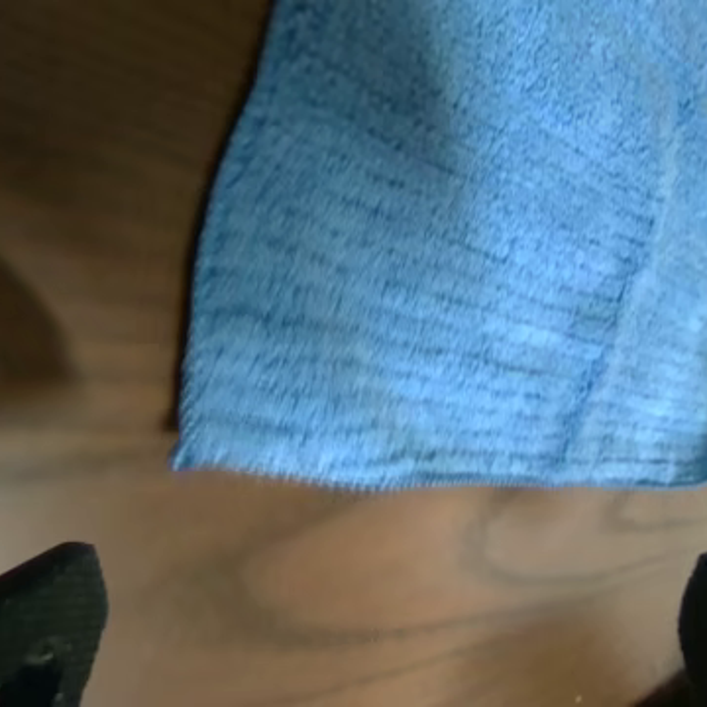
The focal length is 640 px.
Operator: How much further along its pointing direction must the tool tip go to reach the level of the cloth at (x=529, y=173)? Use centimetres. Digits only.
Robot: 10.7
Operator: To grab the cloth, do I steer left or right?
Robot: right
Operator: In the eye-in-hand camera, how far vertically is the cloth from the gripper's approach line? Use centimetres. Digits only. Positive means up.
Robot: 4.0
